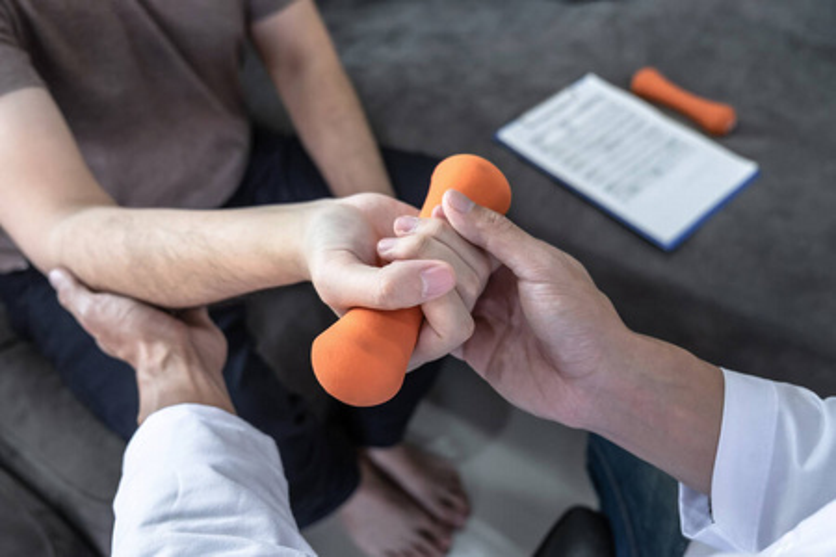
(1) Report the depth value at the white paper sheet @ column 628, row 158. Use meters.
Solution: It's about 1.029m away.
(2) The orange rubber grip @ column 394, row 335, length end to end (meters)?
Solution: I'd put the orange rubber grip @ column 394, row 335 at 0.175m.
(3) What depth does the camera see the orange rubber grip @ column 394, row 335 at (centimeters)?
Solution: That's 58.7cm.
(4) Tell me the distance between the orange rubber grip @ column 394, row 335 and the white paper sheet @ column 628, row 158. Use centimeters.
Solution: Around 53.4cm, point to point.
